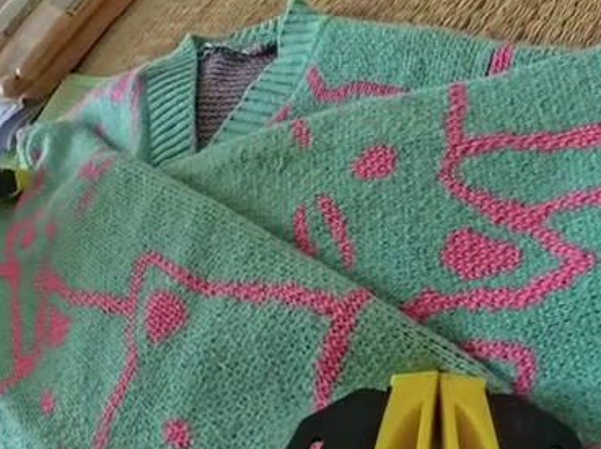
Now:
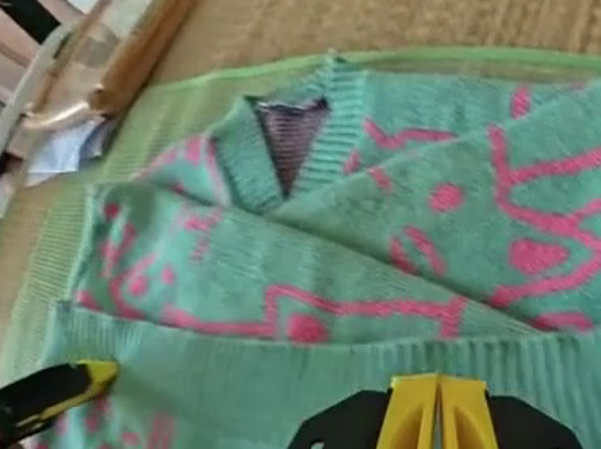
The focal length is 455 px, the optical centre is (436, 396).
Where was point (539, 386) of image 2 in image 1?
out of view
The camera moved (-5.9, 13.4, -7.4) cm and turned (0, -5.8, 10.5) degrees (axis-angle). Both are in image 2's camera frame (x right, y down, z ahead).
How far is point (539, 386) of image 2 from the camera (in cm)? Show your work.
Same point in image 1: out of view, so can't triangulate
Depth: about 23.5 cm
